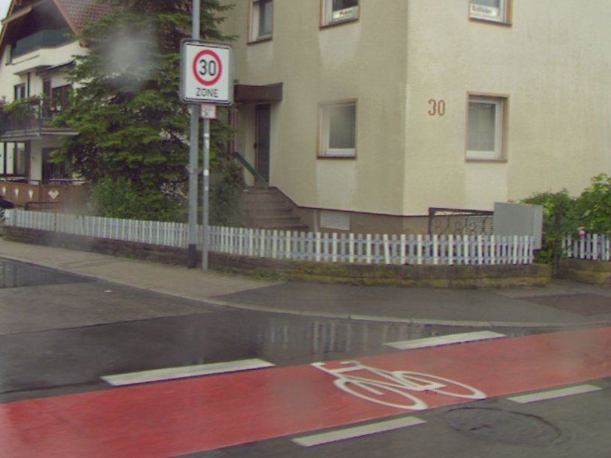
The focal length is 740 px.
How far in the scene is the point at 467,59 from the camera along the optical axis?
1627cm

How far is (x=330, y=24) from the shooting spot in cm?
1654

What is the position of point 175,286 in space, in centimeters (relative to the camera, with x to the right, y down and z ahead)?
(-168, 71, 953)

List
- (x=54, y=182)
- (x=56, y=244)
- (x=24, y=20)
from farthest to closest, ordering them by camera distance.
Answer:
(x=24, y=20), (x=54, y=182), (x=56, y=244)

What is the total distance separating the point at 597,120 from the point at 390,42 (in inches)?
255

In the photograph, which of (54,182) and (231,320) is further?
(54,182)

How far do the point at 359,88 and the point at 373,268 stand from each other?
6492 mm

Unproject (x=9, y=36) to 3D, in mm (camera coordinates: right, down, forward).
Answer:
(-13671, -8629, 32449)

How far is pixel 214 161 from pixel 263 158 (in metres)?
1.84

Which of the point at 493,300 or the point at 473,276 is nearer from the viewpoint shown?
the point at 493,300

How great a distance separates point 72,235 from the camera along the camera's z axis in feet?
48.1

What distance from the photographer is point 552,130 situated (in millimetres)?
18192

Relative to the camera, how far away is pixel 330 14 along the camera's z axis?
16.5 m

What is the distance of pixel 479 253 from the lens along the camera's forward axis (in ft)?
35.6

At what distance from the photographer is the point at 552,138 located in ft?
59.6

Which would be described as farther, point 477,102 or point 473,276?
point 477,102

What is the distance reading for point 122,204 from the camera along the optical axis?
15.9 m

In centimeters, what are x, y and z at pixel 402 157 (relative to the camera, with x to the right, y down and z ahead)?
(185, -137, 1533)

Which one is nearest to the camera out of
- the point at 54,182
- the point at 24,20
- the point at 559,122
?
the point at 559,122

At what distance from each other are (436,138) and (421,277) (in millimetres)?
5968

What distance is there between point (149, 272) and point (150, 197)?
5.73 m

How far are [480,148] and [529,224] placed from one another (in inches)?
227

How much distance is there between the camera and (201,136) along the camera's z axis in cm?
1673
